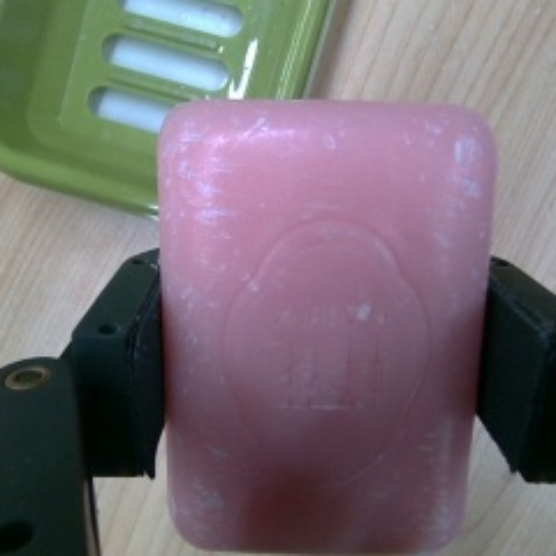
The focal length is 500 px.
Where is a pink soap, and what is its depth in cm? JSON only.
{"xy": [327, 195], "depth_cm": 6.6}
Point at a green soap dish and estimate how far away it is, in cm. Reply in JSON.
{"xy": [82, 68], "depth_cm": 16.3}
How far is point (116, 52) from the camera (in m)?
0.163
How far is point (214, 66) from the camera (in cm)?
16.3
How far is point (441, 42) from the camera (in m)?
0.163
